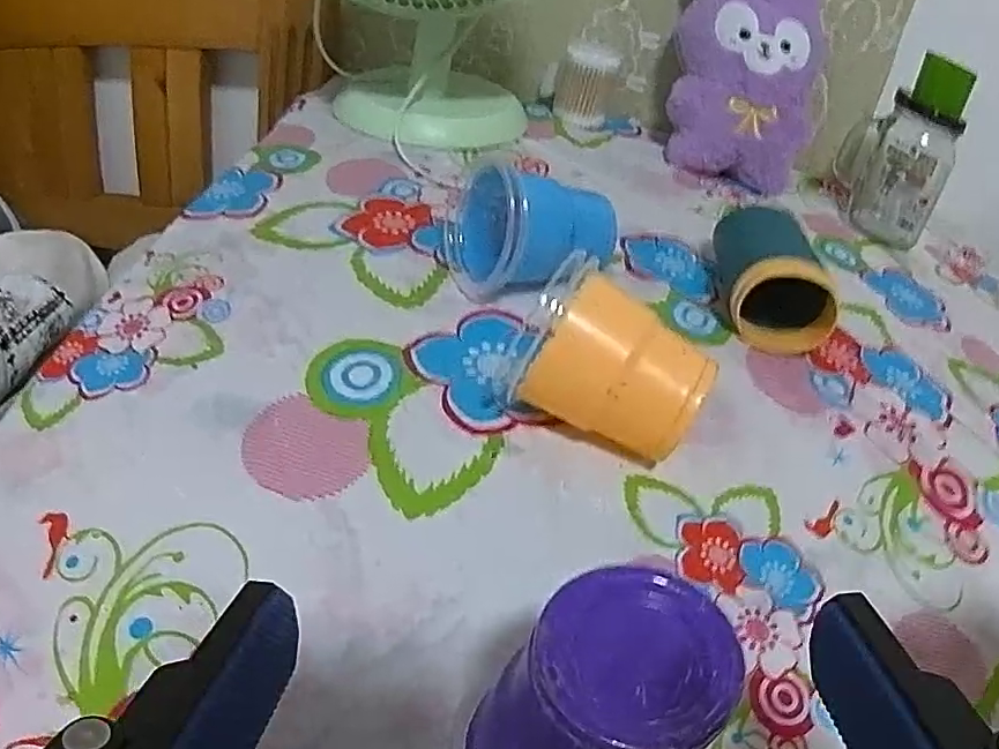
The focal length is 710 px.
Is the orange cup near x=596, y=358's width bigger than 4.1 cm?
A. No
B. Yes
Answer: B.
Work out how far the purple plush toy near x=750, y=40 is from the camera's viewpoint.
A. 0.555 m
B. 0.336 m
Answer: A.
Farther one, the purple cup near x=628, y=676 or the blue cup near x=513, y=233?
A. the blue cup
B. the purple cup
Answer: A.
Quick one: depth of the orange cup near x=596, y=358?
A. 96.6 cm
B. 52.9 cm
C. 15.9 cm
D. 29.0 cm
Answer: D.
